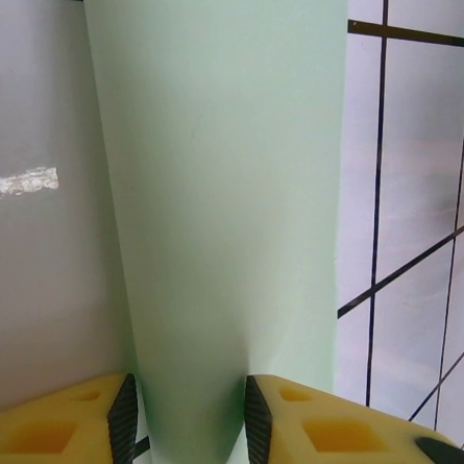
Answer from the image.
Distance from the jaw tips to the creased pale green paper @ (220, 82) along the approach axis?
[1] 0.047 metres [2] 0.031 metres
[2] 0.031 metres
